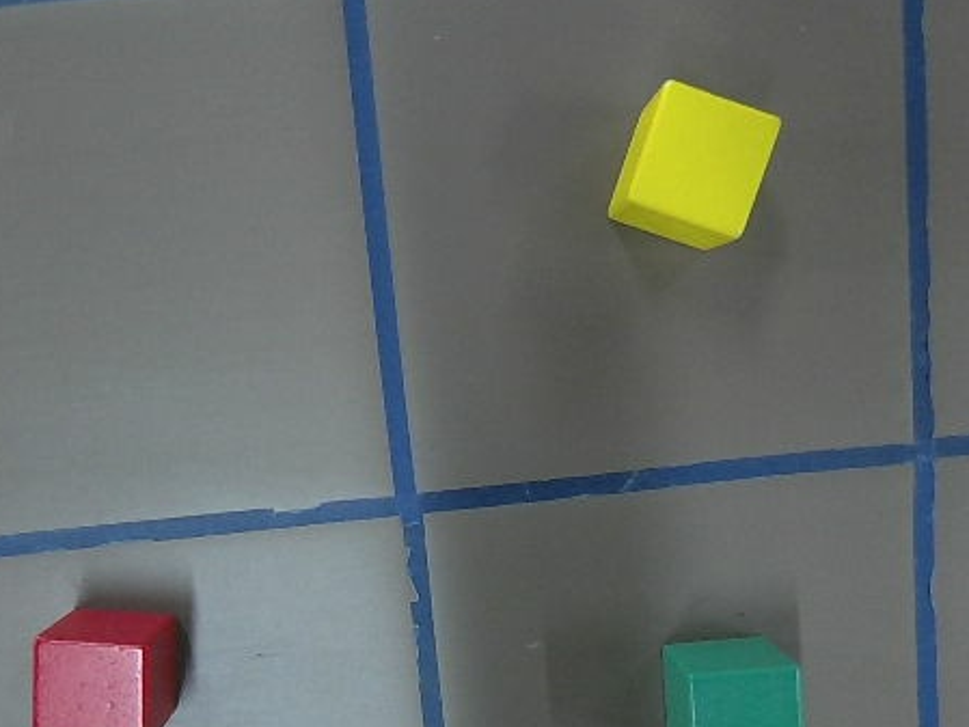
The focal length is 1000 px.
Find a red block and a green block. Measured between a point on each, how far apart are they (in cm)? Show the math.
Red block: pixel (111, 667), depth ~ 42.0 cm
Green block: pixel (732, 691), depth ~ 42.9 cm
Difference across the image ~ 26.3 cm
Depth difference = 42.9 - 42.0 = 0.9 cm
Distance = sqrt(difference across the image**2 + depth difference**2) = sqrt(26.3**2 + 0.9**2) = 26.3 cm
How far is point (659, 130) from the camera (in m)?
0.394
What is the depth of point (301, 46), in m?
0.434
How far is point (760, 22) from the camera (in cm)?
43.6
